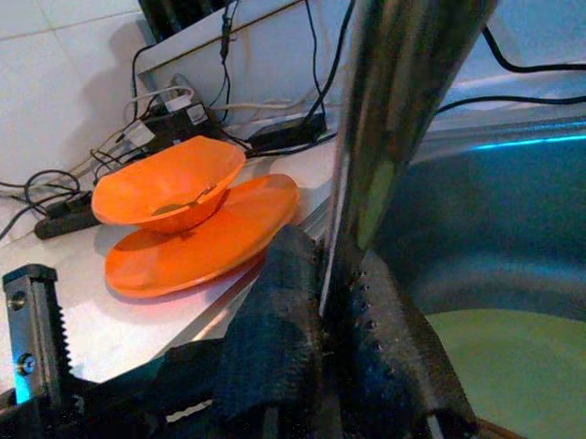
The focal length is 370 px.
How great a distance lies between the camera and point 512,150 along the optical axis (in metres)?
0.375

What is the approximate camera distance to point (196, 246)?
0.395 metres

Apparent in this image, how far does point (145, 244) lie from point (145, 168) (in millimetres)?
130

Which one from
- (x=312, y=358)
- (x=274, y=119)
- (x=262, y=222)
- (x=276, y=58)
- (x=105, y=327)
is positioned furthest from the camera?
(x=274, y=119)

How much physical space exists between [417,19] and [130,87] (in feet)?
3.096

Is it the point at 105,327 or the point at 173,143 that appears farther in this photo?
the point at 173,143

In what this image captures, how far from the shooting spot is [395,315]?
2.50 inches

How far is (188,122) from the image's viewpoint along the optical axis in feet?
2.376

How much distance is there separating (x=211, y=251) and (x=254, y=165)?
0.249 m

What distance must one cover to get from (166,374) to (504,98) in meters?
0.461

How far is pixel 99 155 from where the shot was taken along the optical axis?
0.824 metres

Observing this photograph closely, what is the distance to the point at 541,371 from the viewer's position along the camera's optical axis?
316mm

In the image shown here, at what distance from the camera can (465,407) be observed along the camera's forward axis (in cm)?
5.6

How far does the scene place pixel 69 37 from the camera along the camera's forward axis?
0.764 meters

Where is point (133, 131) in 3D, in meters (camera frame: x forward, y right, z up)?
(0.728, -0.315, 0.161)

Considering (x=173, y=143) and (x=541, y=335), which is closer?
(x=541, y=335)

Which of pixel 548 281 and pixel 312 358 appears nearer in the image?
pixel 312 358

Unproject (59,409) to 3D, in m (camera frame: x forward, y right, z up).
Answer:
(0.112, -0.071, -0.060)

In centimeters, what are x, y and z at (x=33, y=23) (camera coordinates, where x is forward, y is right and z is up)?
(71.6, -50.3, 36.7)

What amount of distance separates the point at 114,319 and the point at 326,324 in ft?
1.011

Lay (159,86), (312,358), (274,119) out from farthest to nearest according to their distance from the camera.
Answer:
(159,86) → (274,119) → (312,358)

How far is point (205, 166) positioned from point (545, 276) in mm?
430

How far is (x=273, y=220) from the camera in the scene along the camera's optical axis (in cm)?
36.7
